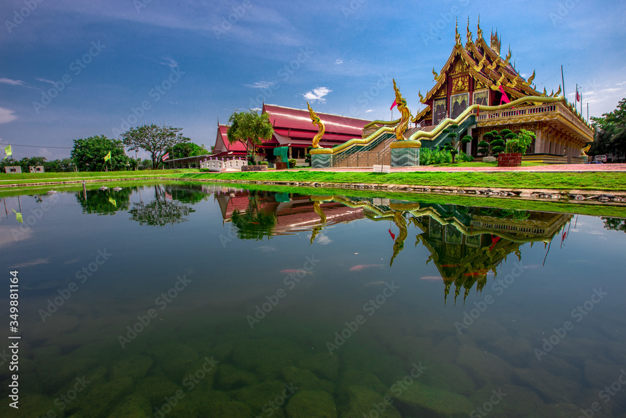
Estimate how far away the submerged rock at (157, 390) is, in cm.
192.4
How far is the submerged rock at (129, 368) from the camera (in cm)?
210.5
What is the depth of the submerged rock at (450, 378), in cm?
194.0
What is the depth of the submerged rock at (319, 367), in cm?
208.6
